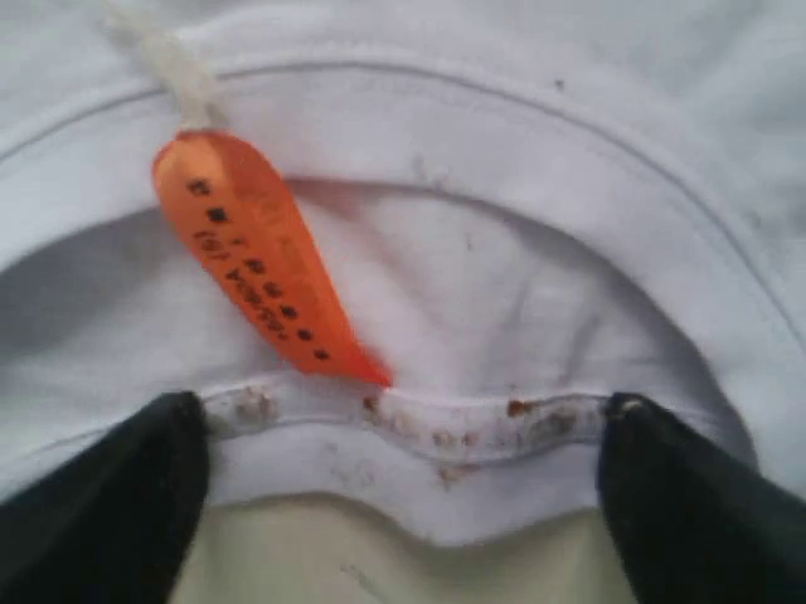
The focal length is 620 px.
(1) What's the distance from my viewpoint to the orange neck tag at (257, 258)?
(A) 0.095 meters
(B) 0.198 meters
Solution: A
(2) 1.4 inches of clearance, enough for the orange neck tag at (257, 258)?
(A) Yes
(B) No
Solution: A
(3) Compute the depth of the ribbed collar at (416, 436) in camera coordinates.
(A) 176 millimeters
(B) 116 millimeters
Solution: B
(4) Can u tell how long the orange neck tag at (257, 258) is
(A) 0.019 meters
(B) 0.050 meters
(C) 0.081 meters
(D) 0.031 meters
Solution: B
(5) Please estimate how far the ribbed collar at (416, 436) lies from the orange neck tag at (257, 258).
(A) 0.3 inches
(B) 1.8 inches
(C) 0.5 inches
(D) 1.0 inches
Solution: B
